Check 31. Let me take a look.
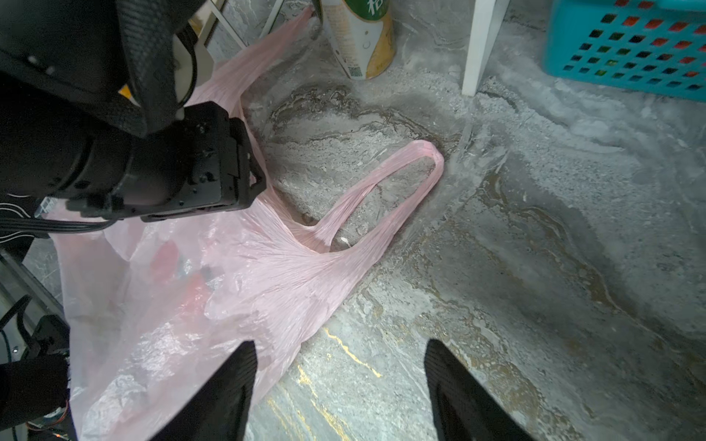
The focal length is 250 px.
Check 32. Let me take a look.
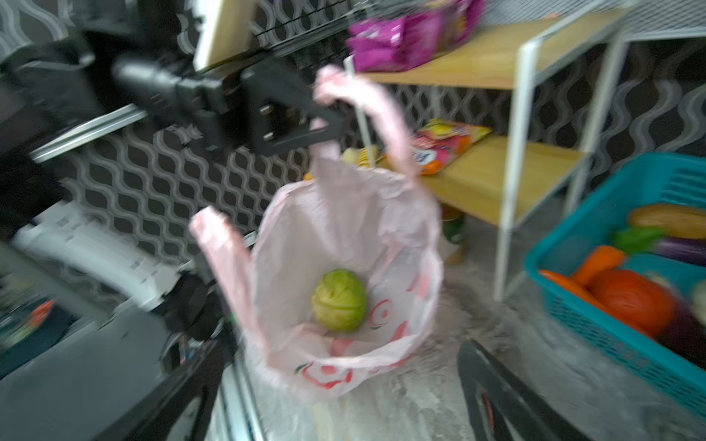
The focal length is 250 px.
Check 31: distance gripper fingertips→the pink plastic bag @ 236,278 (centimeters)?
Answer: 20.1
